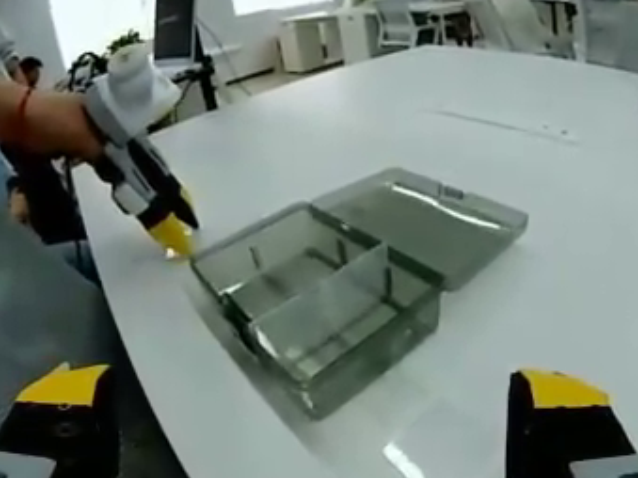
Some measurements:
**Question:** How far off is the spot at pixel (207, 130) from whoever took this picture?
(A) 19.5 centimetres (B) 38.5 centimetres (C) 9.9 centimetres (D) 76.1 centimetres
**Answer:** D

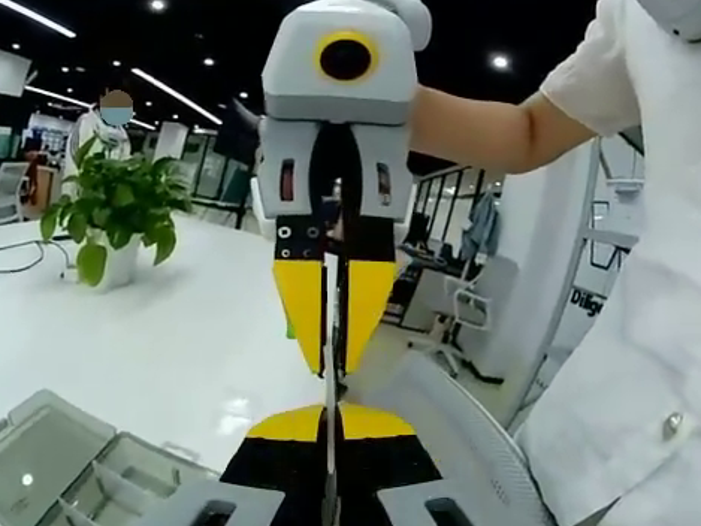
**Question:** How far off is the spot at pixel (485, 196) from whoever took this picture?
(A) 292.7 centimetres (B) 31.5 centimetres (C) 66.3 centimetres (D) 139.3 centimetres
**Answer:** A

